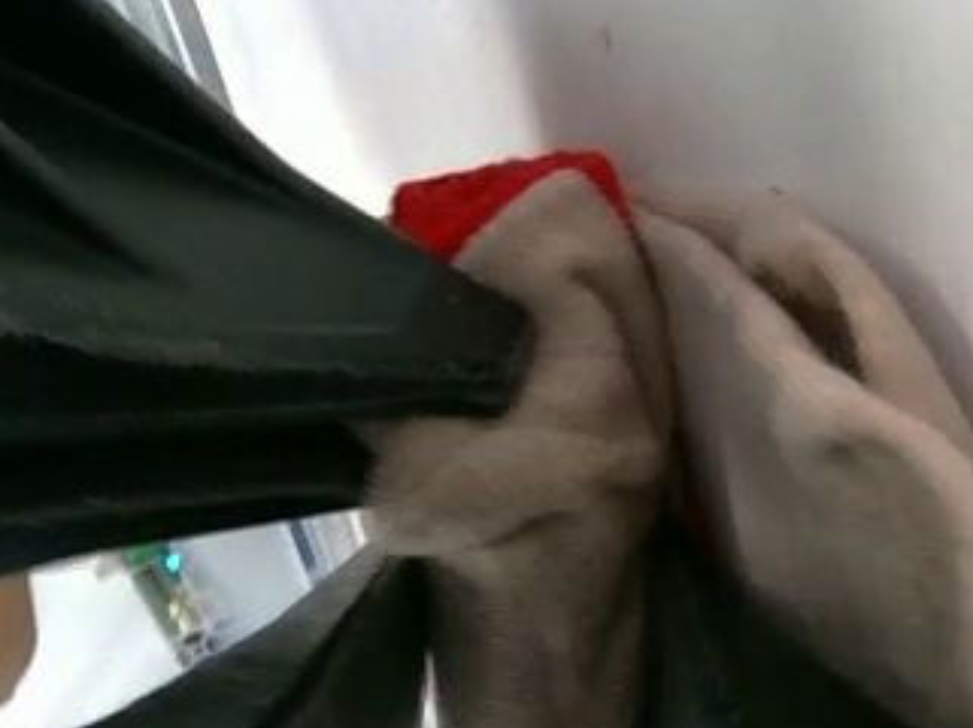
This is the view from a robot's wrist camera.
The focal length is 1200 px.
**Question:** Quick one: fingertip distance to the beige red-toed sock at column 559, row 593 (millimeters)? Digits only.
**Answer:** 27

